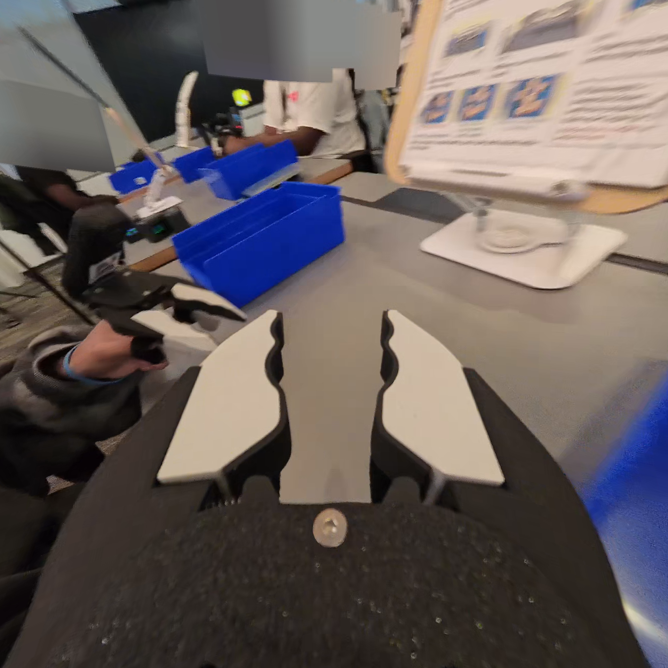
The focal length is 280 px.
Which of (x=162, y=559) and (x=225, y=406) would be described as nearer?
(x=162, y=559)

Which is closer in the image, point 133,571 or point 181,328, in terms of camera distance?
point 133,571

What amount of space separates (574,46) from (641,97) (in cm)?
7.8

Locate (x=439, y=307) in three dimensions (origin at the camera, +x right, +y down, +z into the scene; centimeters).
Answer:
(13.9, -3.5, 37.1)

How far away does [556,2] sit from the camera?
251mm

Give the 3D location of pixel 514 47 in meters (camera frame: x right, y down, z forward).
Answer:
(0.180, -0.286, 0.280)

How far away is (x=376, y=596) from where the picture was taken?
0.137ft

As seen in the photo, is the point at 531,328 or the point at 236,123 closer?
the point at 531,328

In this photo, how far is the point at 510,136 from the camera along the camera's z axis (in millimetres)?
289

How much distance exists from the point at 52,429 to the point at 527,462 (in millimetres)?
516

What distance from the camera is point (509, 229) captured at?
437 mm

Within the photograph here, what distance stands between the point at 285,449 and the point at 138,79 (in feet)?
14.112

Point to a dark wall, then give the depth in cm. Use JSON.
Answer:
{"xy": [144, 72], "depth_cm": 284.6}

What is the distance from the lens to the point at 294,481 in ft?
0.833

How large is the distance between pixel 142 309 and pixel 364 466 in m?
0.282

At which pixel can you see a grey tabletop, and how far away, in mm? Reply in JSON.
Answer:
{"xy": [470, 325], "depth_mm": 335}

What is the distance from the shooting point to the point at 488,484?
0.198ft

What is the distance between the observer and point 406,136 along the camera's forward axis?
15.49 inches

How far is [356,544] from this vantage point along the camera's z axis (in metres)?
0.047
